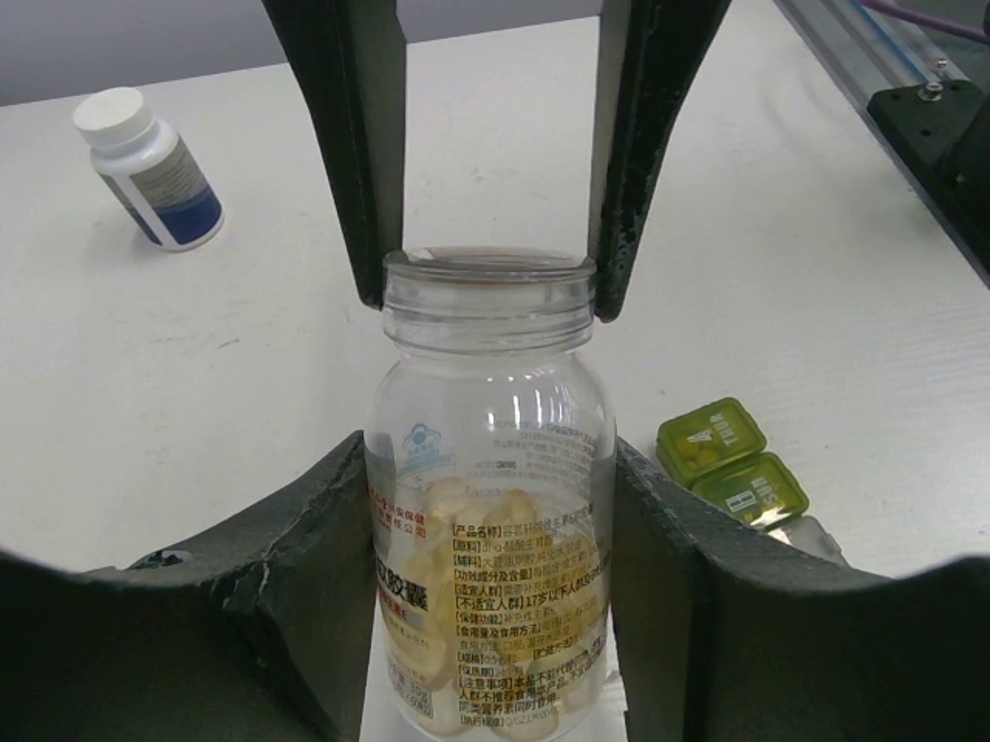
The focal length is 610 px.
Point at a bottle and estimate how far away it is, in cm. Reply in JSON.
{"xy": [489, 436], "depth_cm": 10.4}
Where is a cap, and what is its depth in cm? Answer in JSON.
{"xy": [112, 116], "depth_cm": 32.3}
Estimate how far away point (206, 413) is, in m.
0.32
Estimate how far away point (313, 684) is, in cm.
8.9
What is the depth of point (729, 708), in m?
0.07
